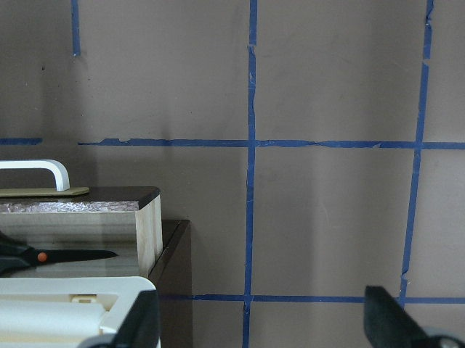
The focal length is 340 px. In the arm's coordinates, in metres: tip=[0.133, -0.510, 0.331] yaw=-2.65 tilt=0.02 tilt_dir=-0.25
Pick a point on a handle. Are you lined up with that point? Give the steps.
Handle: at (54, 166)
Where the gripper would land: (246, 191)
Error right in the image ~ -0.212 m
Error up in the image ~ 0.052 m
Image right, in the arm's axes = (cos(yaw), sin(yaw)) = (cos(-2.65), sin(-2.65)) = (-0.882, -0.472)
Image up, in the arm's axes = (-sin(yaw), cos(yaw)) = (0.472, -0.882)
Move = error right * image right + error up * image up = -0.212 * (-0.882, -0.472) + 0.052 * (0.472, -0.882) = (0.212, 0.054) m
Goal = tip + move = (0.133, -0.510) + (0.212, 0.054) = (0.345, -0.456) m
Distance to move = sqrt(0.212**2 + 0.054**2) = 0.219 m
Lined up (within 0.02 m)? 0.219 >= 0.02, so no
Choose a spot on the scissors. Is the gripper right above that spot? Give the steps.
Scissors: at (18, 255)
Where the gripper would land: (246, 191)
Error right in the image ~ -0.239 m
Error up in the image ~ -0.038 m
Image right, in the arm's axes = (cos(yaw), sin(yaw)) = (cos(-2.65), sin(-2.65)) = (-0.882, -0.472)
Image up, in the arm's axes = (-sin(yaw), cos(yaw)) = (0.472, -0.882)
Move = error right * image right + error up * image up = -0.239 * (-0.882, -0.472) + (-0.038) * (0.472, -0.882) = (0.193, 0.146) m
Goal = tip + move = (0.133, -0.510) + (0.193, 0.146) = (0.326, -0.364) m
Distance to move = sqrt(0.193**2 + 0.146**2) = 0.242 m
Lined up (within 0.02 m)? 0.242 >= 0.02, so no
